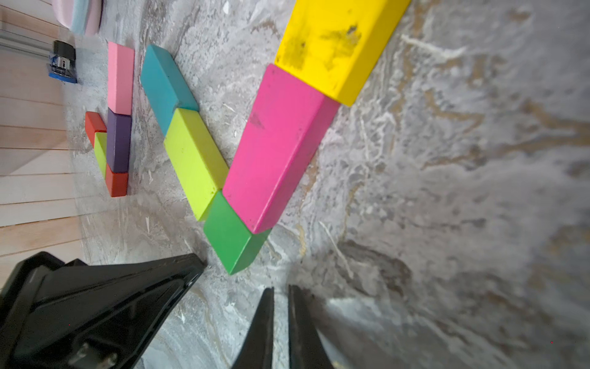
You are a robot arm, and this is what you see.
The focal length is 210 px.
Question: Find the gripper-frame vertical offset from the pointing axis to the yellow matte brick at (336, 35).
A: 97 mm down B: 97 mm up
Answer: B

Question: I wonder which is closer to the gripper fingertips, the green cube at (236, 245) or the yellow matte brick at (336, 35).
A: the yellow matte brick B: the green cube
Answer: B

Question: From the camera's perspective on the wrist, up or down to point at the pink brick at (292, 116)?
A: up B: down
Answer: A

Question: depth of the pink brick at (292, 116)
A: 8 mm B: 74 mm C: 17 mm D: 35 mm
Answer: B

